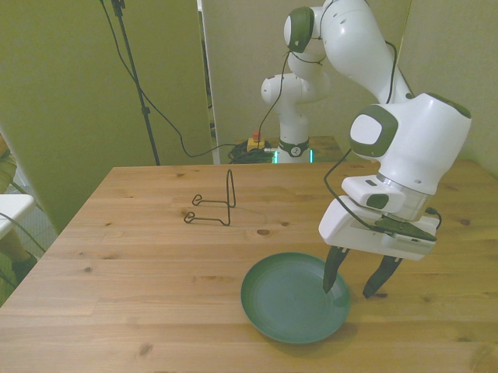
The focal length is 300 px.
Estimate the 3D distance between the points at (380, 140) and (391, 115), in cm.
4.2
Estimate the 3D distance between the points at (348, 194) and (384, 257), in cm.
16.0
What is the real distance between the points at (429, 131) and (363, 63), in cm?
25.3
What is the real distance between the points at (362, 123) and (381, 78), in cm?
17.8
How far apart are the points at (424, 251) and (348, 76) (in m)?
0.373
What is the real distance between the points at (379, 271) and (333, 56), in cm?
42.6
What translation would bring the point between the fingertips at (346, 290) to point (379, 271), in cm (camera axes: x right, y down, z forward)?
5.4, -3.6, -0.9
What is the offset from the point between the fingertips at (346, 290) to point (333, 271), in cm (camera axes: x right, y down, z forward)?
-3.4, -4.4, -3.7
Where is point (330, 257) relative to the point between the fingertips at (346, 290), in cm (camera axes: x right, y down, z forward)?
-3.7, -6.5, -2.8
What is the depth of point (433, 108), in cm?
41.0
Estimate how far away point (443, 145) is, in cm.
40.8
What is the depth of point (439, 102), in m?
0.409
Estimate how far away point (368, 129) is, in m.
0.483
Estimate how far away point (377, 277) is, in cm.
53.5
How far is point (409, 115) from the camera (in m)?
0.440
